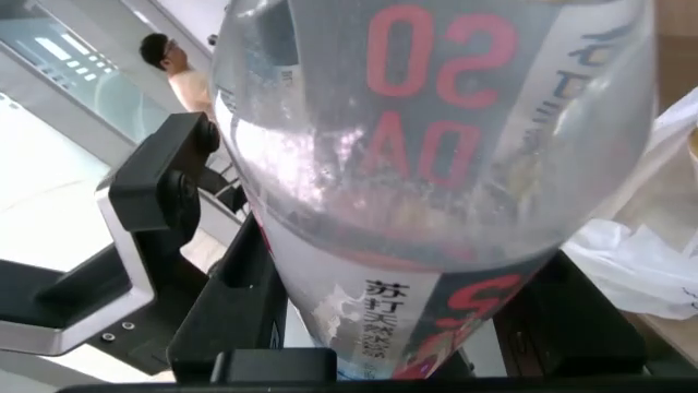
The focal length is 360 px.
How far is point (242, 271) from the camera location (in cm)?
8.7

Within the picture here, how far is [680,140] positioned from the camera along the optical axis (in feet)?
1.63

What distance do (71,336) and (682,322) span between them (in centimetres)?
64.1

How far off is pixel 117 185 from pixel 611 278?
1.836 feet

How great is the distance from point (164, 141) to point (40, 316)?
15.1cm

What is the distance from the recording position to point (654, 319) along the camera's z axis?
1.528 feet

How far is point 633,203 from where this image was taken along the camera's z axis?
0.58 m

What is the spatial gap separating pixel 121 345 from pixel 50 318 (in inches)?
1.83

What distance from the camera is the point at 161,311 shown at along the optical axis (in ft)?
0.78

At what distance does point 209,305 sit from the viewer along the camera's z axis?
0.08 metres

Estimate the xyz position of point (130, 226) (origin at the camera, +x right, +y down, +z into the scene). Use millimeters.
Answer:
(-102, 15, 166)

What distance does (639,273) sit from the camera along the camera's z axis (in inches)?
17.61

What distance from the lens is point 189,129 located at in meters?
0.21

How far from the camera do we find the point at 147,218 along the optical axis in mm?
164

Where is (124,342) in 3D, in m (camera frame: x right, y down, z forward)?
(-0.157, 0.104, 0.248)

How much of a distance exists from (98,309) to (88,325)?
1.4cm

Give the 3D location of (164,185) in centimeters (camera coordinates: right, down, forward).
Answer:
(-8.7, -0.4, 16.7)

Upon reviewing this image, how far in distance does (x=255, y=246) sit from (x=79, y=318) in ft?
0.71
